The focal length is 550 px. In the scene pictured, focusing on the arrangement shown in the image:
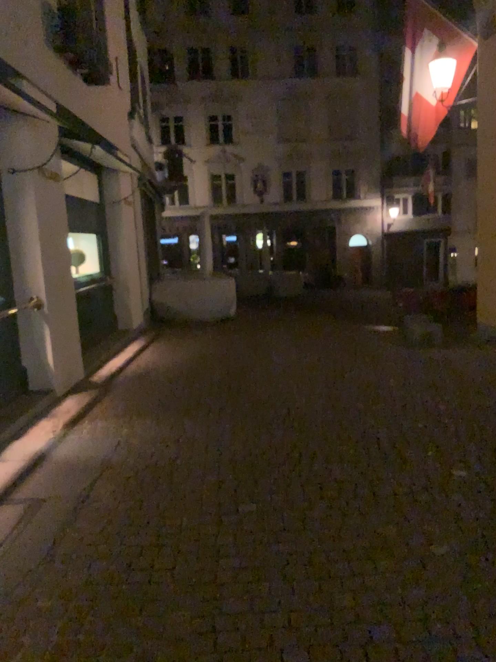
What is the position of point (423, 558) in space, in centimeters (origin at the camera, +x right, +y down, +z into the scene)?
(83, 110, 260)

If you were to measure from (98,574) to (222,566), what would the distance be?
0.57 metres

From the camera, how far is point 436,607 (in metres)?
2.27

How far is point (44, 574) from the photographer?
2.54 metres

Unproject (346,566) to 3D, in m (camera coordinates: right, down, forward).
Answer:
(0.46, 1.12, 2.57)

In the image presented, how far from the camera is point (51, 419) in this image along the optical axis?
4.82 m

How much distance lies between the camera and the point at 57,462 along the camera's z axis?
12.6ft

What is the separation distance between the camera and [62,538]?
2.84 metres

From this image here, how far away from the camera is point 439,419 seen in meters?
4.56

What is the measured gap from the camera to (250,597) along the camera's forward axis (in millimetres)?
2377

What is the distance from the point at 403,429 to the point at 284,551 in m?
1.96

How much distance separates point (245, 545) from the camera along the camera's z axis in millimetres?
2785

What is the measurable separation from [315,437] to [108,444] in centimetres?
158

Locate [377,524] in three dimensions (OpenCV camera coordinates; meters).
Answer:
(0.69, 1.06, 2.92)

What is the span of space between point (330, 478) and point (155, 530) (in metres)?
1.18

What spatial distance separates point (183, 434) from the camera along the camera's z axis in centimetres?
445
